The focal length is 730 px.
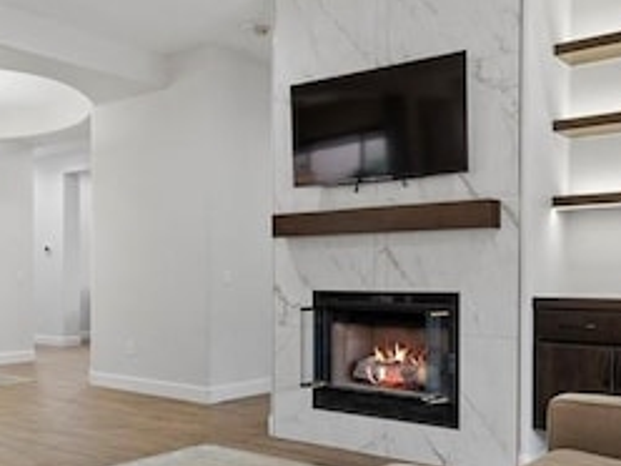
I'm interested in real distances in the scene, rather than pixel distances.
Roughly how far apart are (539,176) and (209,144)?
290 cm

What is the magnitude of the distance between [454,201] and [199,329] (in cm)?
271

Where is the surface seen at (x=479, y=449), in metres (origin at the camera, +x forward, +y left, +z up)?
(4.08, -0.87, -1.17)

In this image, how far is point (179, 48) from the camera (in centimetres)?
630

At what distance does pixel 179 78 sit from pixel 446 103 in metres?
2.90

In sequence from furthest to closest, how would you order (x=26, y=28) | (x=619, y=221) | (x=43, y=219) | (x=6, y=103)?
1. (x=43, y=219)
2. (x=6, y=103)
3. (x=26, y=28)
4. (x=619, y=221)

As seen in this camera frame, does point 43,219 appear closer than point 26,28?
No

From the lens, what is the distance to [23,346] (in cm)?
899

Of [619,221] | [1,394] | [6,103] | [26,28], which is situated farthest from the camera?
[6,103]

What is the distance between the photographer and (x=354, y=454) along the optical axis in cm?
438

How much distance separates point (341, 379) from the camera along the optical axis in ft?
15.4

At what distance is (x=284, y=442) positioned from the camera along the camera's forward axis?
15.2ft

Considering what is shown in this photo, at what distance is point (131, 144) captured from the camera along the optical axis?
668cm

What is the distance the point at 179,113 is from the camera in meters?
6.35

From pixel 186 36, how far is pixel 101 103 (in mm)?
1370

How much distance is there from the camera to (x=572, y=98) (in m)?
4.52

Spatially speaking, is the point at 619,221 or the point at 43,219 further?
the point at 43,219

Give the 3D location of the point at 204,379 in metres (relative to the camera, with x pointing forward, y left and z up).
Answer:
(5.99, 0.91, -1.23)

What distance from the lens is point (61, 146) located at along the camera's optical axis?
31.5 feet

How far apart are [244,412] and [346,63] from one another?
269 cm

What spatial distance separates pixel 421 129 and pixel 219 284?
249 centimetres

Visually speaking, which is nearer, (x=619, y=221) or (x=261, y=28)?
(x=619, y=221)

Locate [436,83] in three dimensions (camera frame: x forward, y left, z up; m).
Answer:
(4.31, -0.65, 0.81)
